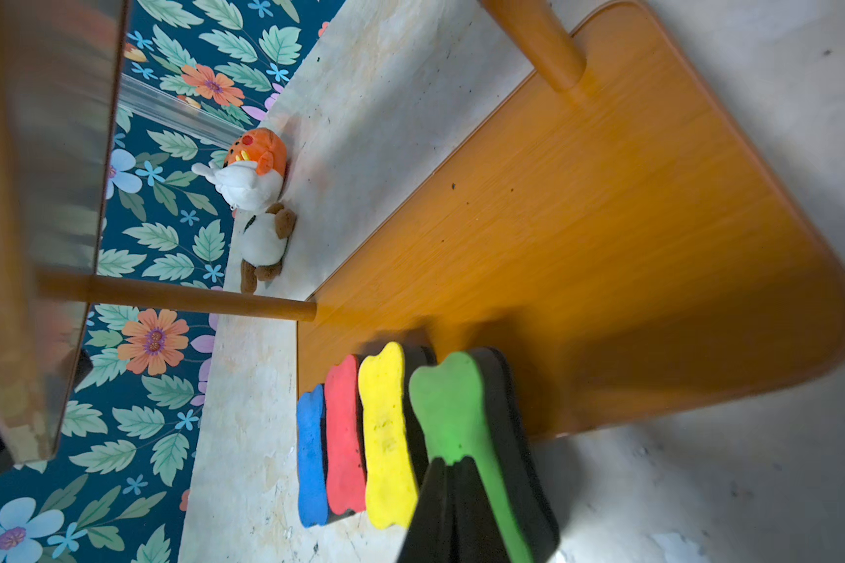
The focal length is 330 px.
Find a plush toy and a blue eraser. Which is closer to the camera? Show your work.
Plush toy: at (247, 180), depth ~ 37.1 cm
Blue eraser: at (312, 476), depth ~ 18.8 cm
Comparison: 18.8 < 37.1
Closer to the camera: blue eraser
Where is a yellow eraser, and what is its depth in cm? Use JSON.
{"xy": [390, 476], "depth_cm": 13.9}
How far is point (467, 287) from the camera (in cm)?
15.7
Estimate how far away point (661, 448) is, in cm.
10.1
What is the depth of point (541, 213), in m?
0.135
